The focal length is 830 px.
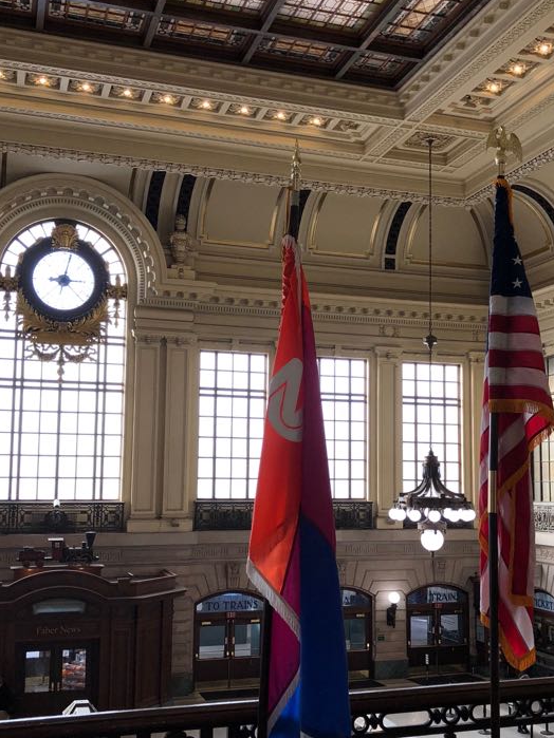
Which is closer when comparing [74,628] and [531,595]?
[531,595]

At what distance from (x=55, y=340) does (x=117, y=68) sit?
6858 mm

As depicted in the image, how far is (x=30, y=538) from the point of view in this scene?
14803 millimetres

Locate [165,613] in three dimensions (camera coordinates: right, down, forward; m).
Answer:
(-1.99, 4.39, 14.84)

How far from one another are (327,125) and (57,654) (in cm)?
950

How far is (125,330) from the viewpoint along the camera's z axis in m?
16.3

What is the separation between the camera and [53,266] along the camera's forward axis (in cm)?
1595

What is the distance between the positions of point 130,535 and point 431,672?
6931 mm

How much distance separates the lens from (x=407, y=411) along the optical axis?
18071 millimetres

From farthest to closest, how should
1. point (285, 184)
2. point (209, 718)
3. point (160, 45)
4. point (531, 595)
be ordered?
point (285, 184) > point (160, 45) > point (531, 595) > point (209, 718)

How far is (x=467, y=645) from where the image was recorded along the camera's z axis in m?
17.5

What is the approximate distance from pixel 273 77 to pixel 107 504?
28.1 feet

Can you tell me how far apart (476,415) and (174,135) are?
9.98 meters

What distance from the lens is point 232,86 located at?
410 inches

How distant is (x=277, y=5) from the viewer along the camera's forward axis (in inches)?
354

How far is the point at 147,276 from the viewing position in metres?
16.2

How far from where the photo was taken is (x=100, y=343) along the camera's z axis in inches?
635

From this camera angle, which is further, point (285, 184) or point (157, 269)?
point (157, 269)

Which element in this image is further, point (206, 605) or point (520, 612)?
point (206, 605)

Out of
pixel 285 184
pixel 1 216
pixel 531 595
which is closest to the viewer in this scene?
pixel 531 595

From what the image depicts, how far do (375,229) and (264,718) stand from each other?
1528 centimetres

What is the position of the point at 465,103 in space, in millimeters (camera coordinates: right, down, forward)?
(2470, -3464, 10974)

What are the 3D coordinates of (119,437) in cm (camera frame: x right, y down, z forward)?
(-301, 132, 1606)
